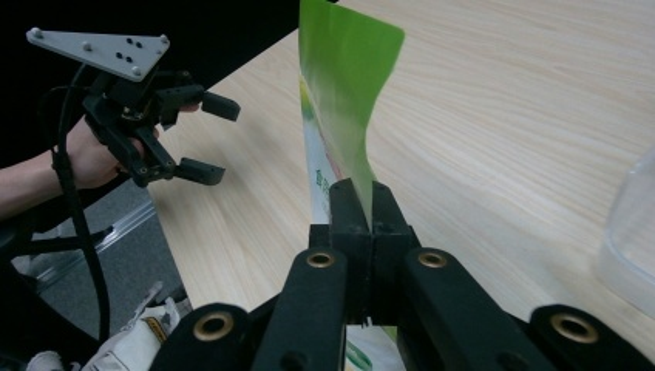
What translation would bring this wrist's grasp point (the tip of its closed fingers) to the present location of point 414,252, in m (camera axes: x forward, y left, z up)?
(-0.037, -0.011, -0.009)

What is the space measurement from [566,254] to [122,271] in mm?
1377

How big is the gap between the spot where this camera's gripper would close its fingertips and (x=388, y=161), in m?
0.235

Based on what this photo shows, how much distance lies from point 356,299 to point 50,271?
178.1 centimetres

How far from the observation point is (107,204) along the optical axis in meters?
1.445

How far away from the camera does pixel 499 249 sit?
0.838ft

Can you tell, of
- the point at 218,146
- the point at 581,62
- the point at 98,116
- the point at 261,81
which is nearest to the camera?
the point at 98,116

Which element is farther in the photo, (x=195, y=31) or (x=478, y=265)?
(x=195, y=31)

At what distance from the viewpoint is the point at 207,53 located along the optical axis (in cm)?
96.8

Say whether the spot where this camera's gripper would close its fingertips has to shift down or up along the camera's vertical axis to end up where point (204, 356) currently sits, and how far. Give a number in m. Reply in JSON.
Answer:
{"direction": "down", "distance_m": 0.019}

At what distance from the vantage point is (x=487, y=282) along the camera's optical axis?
0.804 feet

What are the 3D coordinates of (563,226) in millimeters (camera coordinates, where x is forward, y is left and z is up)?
(251, -178, -31)

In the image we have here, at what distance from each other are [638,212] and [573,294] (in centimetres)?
7.8

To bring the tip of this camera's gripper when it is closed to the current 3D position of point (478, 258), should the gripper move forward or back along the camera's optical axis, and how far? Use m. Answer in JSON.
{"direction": "forward", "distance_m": 0.144}

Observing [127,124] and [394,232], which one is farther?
[127,124]

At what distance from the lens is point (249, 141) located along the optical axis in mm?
430

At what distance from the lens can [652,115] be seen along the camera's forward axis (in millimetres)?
280

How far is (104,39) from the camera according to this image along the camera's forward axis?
0.257m

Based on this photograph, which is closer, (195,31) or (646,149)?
(646,149)

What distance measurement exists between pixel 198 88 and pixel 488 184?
0.298 m

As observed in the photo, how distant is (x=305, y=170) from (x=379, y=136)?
0.290 feet

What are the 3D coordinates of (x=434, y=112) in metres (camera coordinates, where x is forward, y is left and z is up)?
(0.359, -0.116, 0.078)

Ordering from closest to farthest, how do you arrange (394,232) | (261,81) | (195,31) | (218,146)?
(394,232)
(218,146)
(261,81)
(195,31)

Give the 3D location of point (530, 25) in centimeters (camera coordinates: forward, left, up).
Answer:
(39.3, -24.0, 18.8)

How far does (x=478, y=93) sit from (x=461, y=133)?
0.060m

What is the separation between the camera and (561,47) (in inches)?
14.10

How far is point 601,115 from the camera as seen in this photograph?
0.295m
